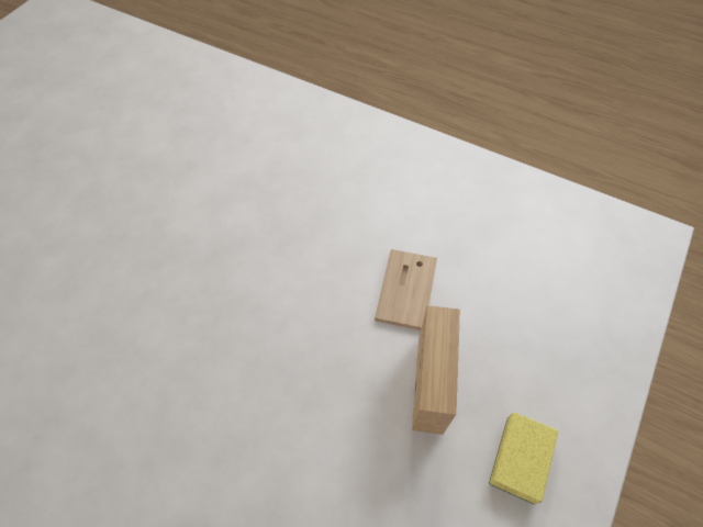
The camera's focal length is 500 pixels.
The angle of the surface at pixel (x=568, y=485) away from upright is 90 deg.
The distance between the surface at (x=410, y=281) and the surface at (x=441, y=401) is 224 millimetres.
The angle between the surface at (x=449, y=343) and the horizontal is 0 deg.
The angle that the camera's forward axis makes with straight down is 30 deg.
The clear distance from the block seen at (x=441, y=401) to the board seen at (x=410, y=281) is 11 millimetres.
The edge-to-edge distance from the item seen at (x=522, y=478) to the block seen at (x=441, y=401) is 69 millimetres.
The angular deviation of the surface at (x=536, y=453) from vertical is 90 deg.
